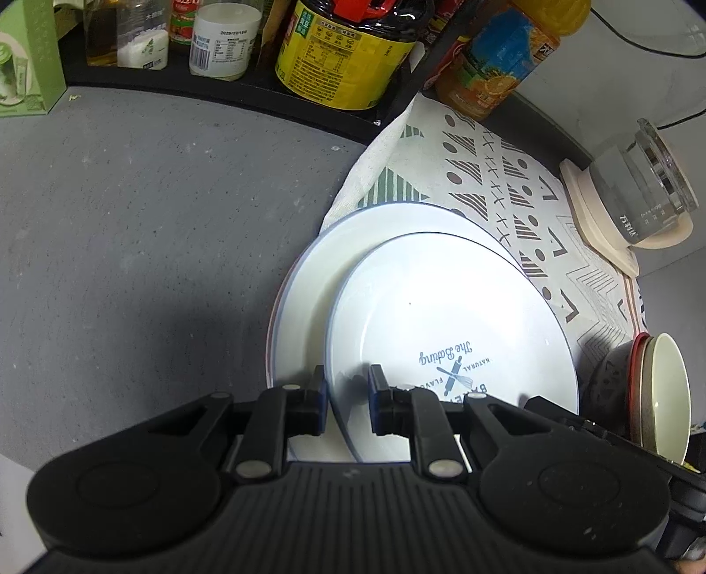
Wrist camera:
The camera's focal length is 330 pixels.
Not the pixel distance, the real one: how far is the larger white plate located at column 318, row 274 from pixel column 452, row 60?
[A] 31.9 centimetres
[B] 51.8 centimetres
A
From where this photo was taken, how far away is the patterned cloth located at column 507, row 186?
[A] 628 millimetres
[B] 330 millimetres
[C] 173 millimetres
B
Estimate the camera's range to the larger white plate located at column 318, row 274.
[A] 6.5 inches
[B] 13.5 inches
A
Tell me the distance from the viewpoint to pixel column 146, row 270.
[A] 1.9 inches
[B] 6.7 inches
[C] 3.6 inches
B
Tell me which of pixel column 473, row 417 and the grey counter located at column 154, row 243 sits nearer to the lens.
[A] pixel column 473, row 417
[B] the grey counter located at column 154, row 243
A
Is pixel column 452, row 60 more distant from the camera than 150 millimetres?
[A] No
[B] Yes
B
